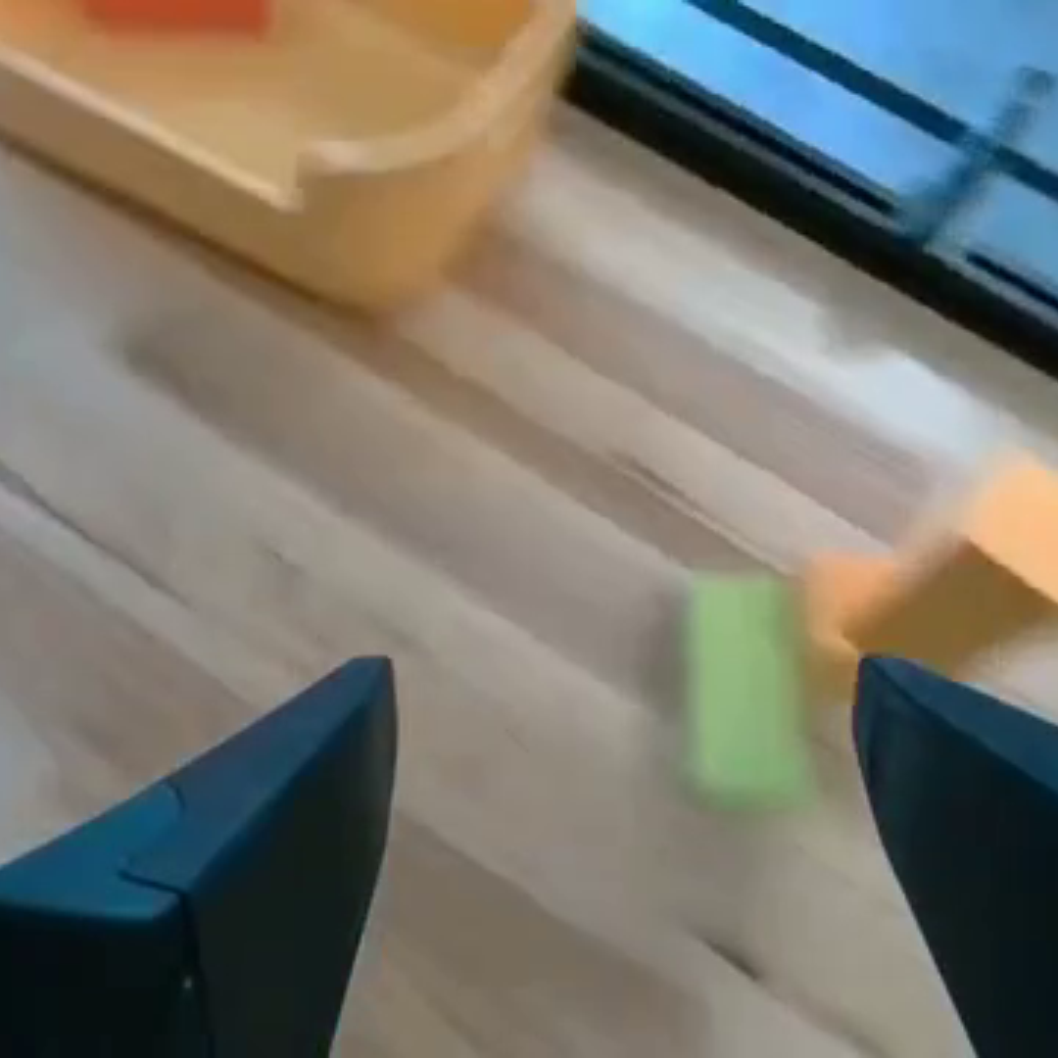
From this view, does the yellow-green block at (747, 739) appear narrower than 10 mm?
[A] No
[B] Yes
A

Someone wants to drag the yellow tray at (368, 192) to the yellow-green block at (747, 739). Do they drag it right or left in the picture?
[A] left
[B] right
B

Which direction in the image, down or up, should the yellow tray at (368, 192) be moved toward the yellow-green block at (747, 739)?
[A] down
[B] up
A

